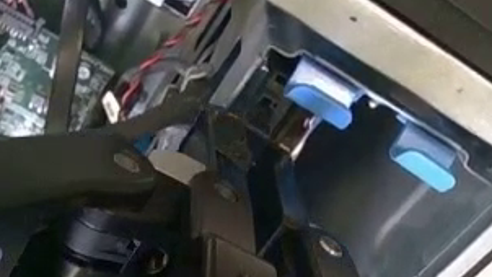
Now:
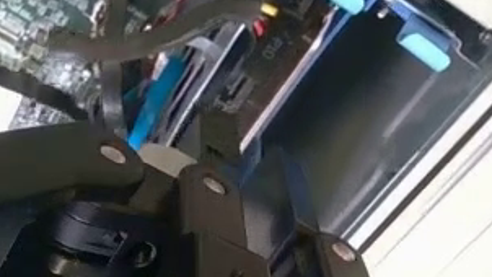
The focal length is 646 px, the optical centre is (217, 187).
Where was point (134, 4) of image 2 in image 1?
[97, 55]
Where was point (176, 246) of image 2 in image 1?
on the gripper
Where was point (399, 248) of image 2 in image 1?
out of view
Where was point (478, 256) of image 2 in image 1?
out of view
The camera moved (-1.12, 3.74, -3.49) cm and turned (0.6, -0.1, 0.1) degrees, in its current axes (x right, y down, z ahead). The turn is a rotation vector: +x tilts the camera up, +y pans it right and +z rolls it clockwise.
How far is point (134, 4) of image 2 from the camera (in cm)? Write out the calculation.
Match in image 1: (97, 55)
Lens distortion: small
With the camera's turn undone = (97, 55) rotated by (-0.6, 0.1, -0.1) degrees = (98, 62)
Parallax in y = 62 - 4 = 58 px
Pixels from centre = 62 - 187 = -125 px
Depth = (focal length * move down - pixels from centre * move ahead) / parallax = (646 * 3.74 - (-125) * (-3.49)) / 58 = (2416.04 - 436.25) / 58 = 1979.79 / 58 = 34.1 cm
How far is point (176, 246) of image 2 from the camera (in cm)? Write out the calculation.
Match in image 1: it moves with the camera, so can't triangulate
Estimated depth: about 10.1 cm
